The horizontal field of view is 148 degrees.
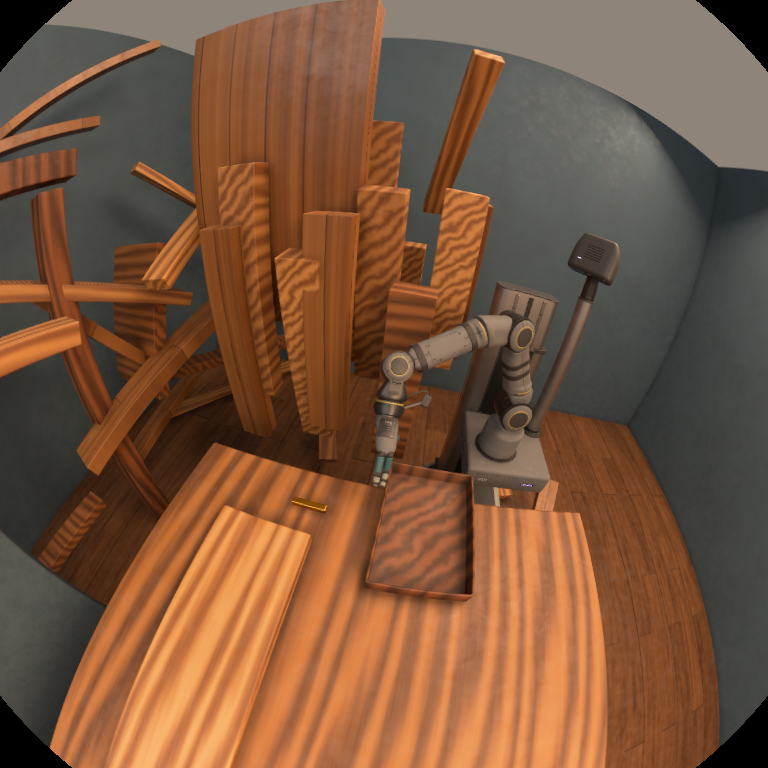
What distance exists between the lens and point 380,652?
0.357m

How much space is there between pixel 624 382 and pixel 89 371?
327.3 centimetres

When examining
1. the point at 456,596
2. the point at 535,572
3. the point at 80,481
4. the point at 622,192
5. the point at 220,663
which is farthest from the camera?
the point at 622,192

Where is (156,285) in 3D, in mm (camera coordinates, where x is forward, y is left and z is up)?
(660, 663, 287)

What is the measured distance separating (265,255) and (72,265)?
1313 millimetres

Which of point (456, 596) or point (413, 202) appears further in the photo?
point (413, 202)

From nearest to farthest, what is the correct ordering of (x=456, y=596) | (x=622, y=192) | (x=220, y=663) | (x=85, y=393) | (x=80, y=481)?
1. (x=220, y=663)
2. (x=456, y=596)
3. (x=85, y=393)
4. (x=80, y=481)
5. (x=622, y=192)

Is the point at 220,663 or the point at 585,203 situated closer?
the point at 220,663

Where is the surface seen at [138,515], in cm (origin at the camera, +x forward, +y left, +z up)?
(106.0, 126.3, -67.7)

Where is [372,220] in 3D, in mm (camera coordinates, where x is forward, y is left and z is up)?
(664, 29, 406)

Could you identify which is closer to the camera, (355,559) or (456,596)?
(456,596)

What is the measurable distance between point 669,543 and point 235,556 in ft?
7.881

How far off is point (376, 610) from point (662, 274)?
2.620 metres

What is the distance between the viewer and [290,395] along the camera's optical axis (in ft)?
6.711

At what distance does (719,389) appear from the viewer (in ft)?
3.613

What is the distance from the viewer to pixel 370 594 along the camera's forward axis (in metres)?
0.450

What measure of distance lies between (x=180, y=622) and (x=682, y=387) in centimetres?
296.1

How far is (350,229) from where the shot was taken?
60.5 cm

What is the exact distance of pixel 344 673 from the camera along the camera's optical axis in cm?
31.8

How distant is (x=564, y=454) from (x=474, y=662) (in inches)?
73.19

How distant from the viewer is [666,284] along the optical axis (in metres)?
1.449

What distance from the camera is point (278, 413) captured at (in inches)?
73.82

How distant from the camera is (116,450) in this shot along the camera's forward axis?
2.512 feet
